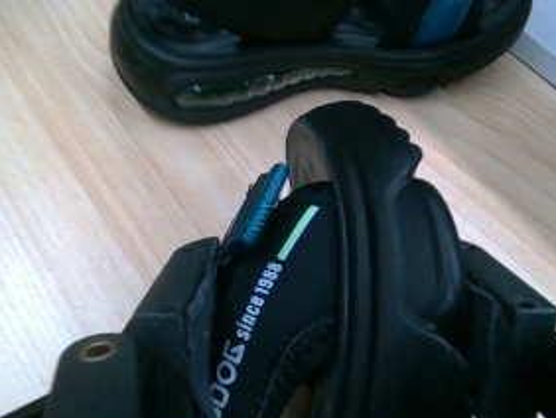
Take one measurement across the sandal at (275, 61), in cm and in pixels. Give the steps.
True size ≈ 17.0 cm
Edge pixels: (115, 61), (493, 61)
Size in pixels = 493 - 115 = 378 px
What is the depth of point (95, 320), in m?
0.150
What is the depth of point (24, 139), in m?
0.178
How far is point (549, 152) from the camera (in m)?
0.205
